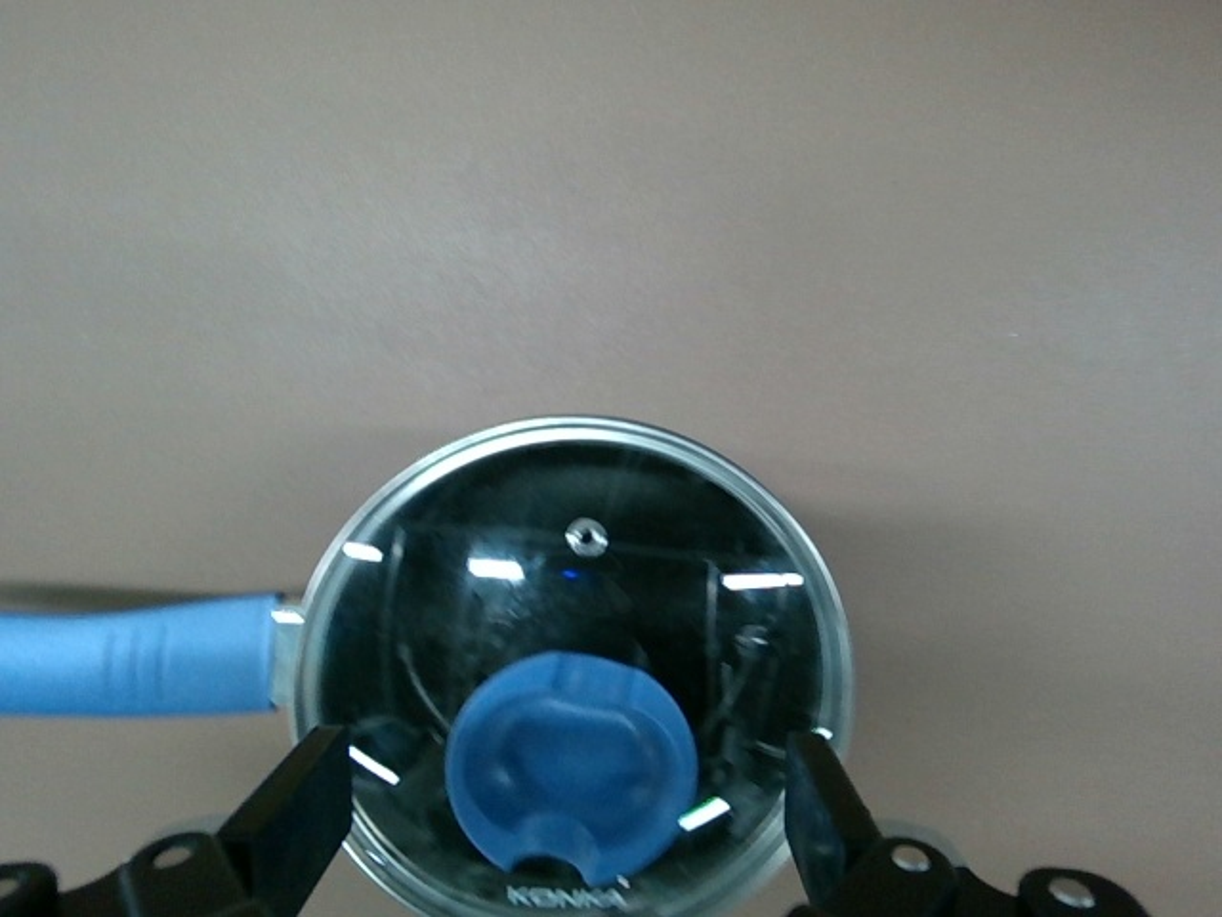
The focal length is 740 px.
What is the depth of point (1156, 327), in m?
0.315
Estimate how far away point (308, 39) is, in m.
0.286
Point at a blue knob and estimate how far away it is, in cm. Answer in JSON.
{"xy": [568, 767], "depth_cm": 18.0}
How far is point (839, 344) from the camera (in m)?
0.309
